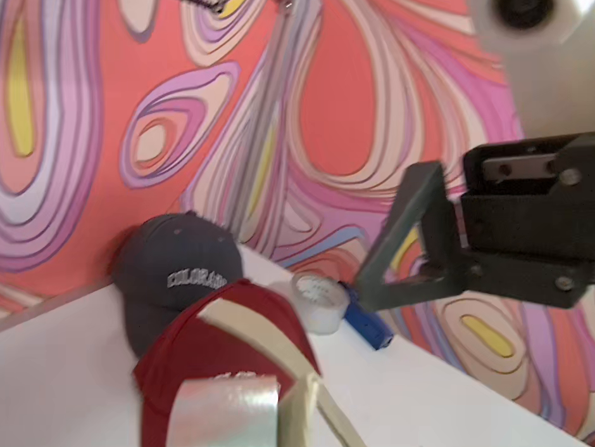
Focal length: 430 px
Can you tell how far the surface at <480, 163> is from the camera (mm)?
231mm
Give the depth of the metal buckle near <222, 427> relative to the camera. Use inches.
3in
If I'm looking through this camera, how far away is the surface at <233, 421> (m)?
0.08m
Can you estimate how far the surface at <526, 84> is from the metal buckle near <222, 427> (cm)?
19cm
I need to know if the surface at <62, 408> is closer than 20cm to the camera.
No
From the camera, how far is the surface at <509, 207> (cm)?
22cm
